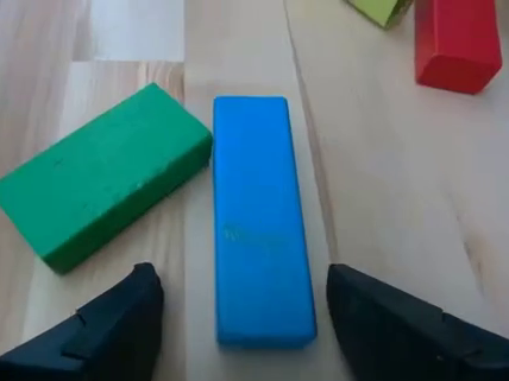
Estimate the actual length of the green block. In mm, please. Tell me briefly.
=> Roughly 55 millimeters.
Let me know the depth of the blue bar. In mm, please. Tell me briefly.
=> 97 millimeters or so.
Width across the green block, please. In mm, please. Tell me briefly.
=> I'd say 29 millimeters.
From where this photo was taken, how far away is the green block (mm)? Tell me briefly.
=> 101 millimeters or so.
